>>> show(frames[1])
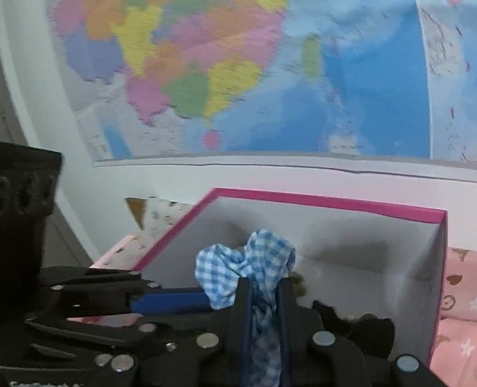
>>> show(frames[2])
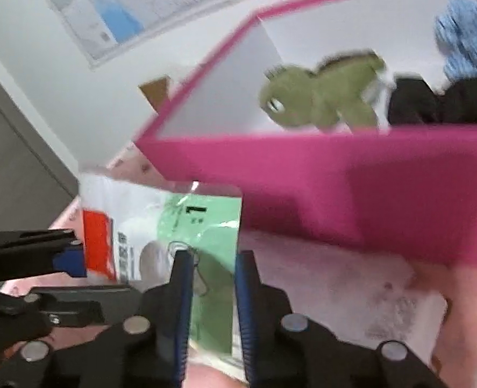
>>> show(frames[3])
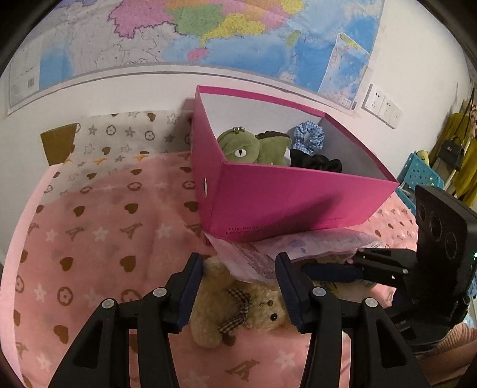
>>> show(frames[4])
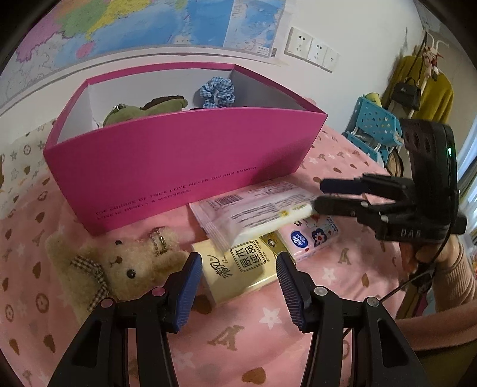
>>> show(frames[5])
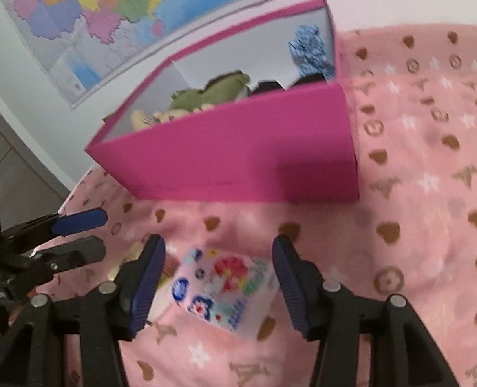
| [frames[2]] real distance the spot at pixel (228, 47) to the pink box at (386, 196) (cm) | 26 |
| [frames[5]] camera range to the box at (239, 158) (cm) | 18 |
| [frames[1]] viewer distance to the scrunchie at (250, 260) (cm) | 13 |
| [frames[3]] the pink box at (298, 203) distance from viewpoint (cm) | 17 |
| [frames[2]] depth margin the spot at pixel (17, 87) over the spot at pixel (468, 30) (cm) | 93 |
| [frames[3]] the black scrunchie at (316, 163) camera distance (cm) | 30 |
